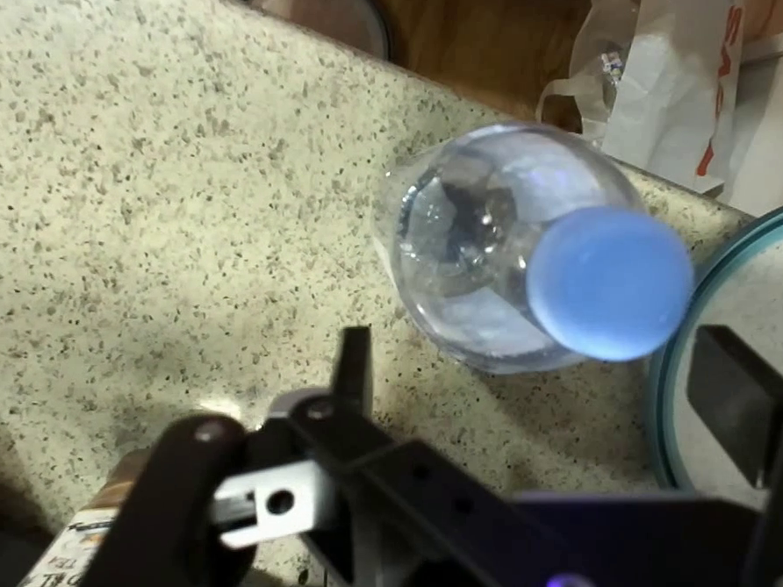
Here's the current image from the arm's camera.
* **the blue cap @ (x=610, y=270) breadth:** 3.3 centimetres
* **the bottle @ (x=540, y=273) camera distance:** 13.7 centimetres
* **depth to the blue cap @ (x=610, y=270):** 13.0 centimetres
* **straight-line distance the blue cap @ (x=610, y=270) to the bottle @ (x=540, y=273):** 1.5 centimetres
